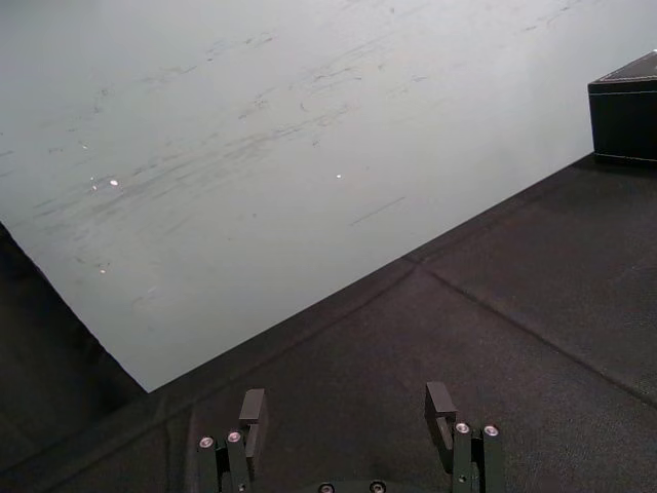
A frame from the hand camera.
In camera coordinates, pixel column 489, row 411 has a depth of 12 inches.
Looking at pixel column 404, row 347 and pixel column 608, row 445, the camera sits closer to pixel column 608, row 445.
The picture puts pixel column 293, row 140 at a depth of 25 inches.
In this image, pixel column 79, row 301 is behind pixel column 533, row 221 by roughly 5 inches.
